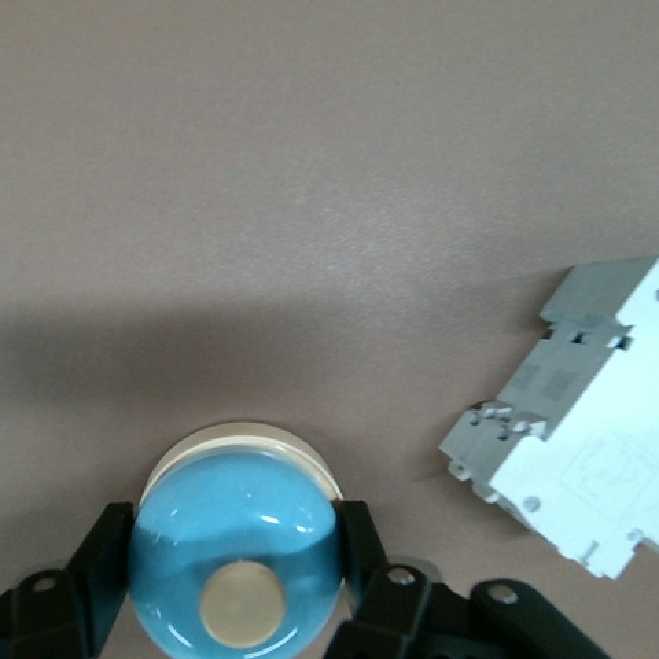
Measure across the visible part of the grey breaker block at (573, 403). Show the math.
Physical size ~ 8.4 cm
Edges: (573, 268), (573, 560)
Size in the image = 560 - 268 = 292 px
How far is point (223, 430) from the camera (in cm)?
15.6
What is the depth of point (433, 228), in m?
0.16
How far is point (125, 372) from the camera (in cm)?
15.8
